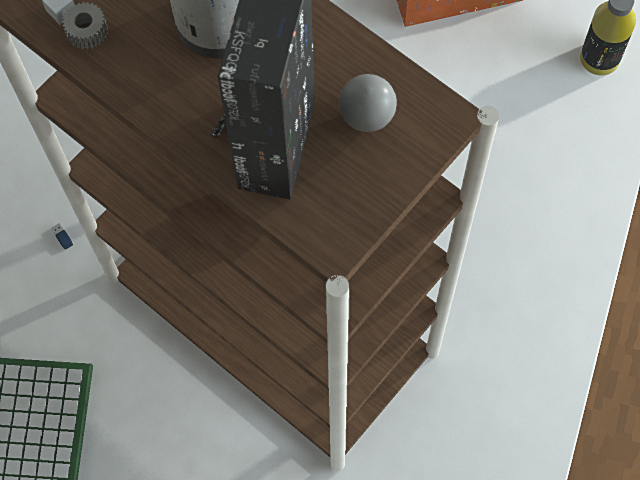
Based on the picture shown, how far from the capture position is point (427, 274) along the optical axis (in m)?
1.287

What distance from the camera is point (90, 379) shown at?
62.40 inches

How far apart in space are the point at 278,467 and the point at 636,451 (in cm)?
111.0

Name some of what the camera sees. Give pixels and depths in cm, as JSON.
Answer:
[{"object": "bottle", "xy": [608, 36], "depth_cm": 164.0}, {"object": "ball", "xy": [367, 103], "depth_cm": 96.0}]

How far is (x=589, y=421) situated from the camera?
8.116ft

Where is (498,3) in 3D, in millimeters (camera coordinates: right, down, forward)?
(238, -316, 1763)

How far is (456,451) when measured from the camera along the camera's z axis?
1.556 metres

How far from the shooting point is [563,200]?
1.668 metres

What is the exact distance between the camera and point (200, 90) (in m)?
1.011

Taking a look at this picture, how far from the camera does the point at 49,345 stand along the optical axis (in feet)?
5.278

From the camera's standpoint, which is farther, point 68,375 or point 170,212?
point 68,375

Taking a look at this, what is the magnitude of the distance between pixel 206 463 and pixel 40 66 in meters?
0.580

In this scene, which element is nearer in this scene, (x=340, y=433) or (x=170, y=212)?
(x=170, y=212)

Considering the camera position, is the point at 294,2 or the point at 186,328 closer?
the point at 294,2

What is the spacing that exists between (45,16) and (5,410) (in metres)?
0.669

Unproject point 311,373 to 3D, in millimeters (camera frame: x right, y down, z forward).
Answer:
(-8, 127, 1256)

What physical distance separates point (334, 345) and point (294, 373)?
355 millimetres

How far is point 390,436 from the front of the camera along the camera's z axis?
5.128 ft
